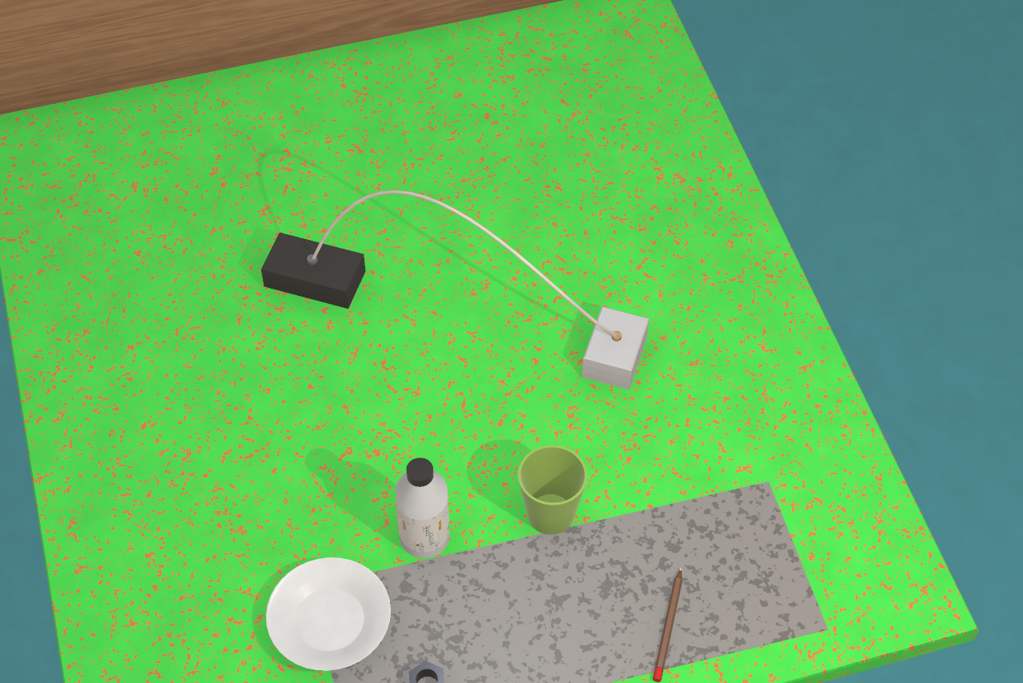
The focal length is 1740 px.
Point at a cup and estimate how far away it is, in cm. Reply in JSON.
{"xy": [552, 485], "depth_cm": 206.9}
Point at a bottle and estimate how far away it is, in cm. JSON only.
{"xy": [422, 509], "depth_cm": 194.7}
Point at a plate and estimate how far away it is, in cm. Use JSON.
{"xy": [328, 613], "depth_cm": 198.9}
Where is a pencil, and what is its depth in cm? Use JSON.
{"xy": [667, 628], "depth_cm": 197.6}
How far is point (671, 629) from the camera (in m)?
1.98
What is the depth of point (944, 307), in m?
3.14
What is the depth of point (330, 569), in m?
2.01
